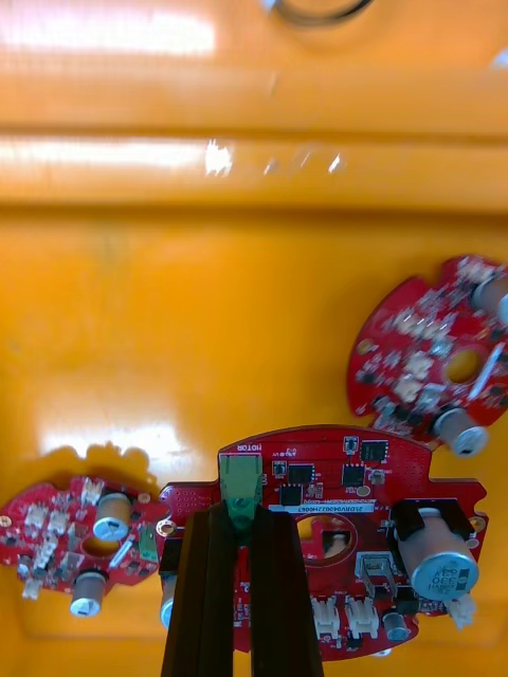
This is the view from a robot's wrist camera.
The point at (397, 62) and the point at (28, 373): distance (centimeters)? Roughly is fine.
20

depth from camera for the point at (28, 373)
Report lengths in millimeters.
189

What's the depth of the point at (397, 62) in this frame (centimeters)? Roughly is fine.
14

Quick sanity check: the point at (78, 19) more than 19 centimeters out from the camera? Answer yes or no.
No

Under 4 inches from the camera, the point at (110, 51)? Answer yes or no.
No

